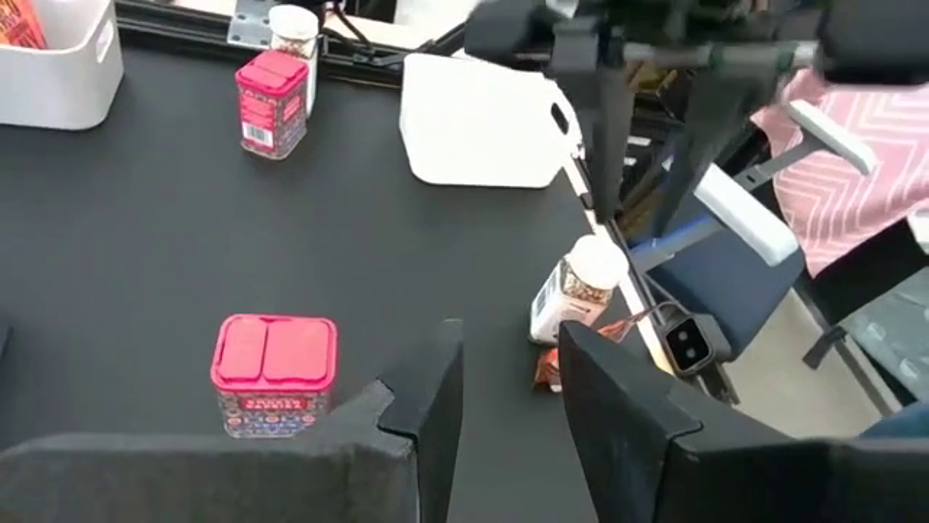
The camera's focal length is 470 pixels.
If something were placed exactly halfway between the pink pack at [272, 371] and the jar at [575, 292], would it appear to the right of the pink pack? yes
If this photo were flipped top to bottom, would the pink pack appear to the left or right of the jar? left
